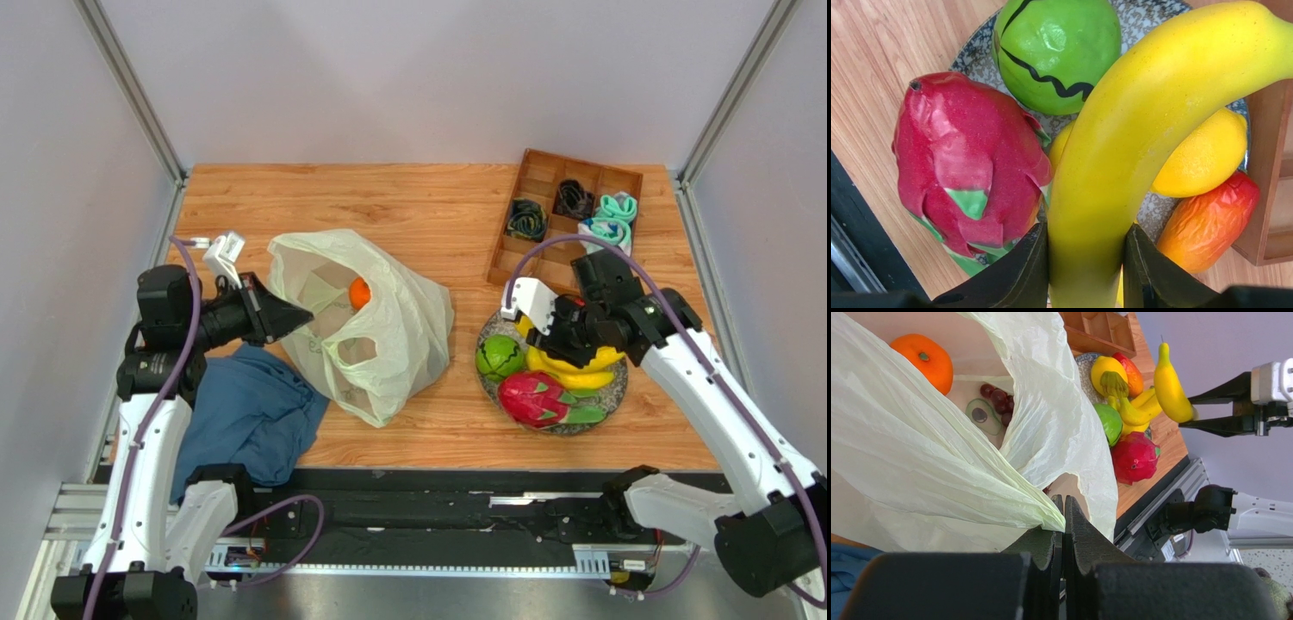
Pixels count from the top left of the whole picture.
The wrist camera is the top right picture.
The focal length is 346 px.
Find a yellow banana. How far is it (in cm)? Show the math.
Pixel: (1132, 152)
Edge pixels: (1050, 265), (1282, 20)
Size in the image = √((1282 - 1050)² + (265 - 20)²) = 337 px
Actual size ≈ 10.9 cm
Distance from the camera = focal length · actual size / size in the image = 346 · 10.9 / 337 = 11.2 cm
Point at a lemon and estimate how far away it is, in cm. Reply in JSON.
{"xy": [1204, 156], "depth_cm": 25.0}
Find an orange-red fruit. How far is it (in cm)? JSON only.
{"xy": [1208, 225], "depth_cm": 28.6}
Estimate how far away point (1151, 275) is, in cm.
8.7
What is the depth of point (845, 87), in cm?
24.5
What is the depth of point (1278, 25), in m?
0.10
